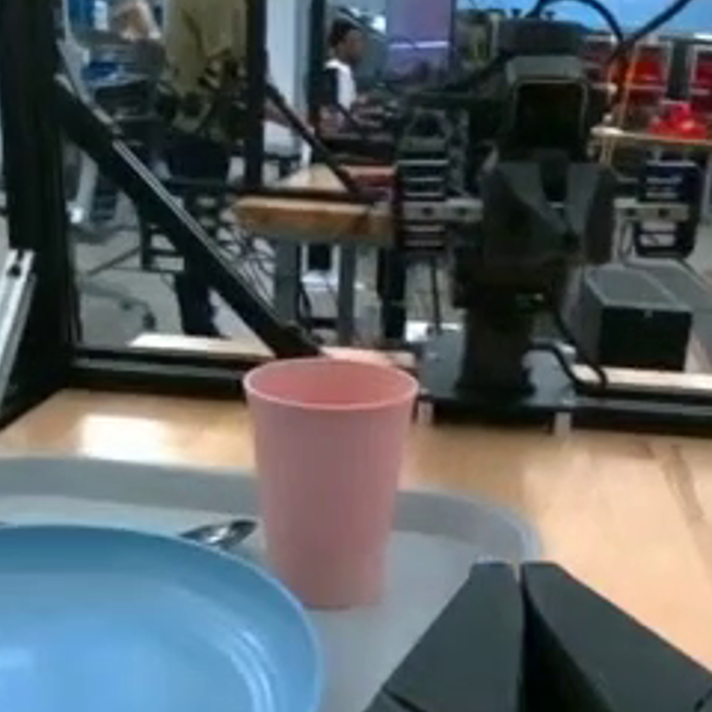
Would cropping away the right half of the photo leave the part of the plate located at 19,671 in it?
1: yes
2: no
1
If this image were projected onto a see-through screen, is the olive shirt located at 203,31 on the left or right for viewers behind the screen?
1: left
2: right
2
